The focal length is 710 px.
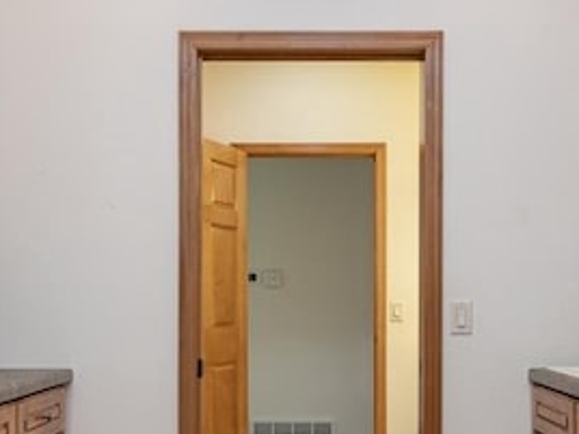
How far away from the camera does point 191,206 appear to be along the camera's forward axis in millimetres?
2440

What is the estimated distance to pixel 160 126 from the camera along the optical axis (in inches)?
97.9

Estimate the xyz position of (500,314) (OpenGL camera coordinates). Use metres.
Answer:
(0.73, -0.34, -2.40)

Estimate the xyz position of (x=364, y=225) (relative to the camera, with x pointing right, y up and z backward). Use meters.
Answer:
(0.58, -0.08, -5.47)

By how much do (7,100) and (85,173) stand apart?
36 cm

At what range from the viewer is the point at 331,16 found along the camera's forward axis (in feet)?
8.30

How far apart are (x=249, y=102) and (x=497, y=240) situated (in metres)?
2.05

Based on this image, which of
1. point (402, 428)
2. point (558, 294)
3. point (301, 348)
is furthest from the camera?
point (301, 348)

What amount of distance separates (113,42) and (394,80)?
6.56ft

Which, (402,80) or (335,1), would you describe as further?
(402,80)

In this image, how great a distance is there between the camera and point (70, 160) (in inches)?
97.9

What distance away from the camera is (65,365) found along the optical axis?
7.87ft

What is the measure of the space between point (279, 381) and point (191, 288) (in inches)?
121

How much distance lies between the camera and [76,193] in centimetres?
247

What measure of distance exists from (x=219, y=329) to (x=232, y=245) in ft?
1.60

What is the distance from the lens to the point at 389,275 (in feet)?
13.5

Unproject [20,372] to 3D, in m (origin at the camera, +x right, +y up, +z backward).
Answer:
(-0.87, -0.51, -2.28)

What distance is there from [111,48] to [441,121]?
1.15m

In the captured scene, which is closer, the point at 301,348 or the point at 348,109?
the point at 348,109

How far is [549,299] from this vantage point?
2404mm

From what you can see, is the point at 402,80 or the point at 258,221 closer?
the point at 402,80

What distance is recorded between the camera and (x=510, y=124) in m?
2.47

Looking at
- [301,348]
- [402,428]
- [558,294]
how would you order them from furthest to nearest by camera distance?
[301,348] → [402,428] → [558,294]
